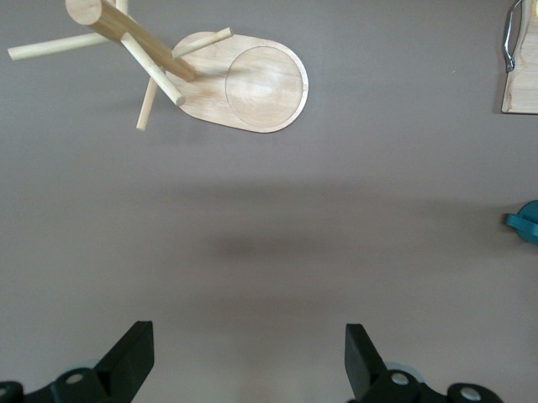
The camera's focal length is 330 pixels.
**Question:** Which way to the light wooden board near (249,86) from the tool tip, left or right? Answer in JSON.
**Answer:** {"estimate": "left"}

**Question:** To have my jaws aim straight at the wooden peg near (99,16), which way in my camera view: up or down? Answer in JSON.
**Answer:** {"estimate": "up"}

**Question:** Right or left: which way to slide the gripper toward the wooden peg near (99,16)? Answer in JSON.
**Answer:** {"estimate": "left"}

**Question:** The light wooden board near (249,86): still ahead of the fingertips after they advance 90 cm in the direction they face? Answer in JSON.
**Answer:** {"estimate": false}

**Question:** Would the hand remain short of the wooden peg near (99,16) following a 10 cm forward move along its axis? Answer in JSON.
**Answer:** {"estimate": false}

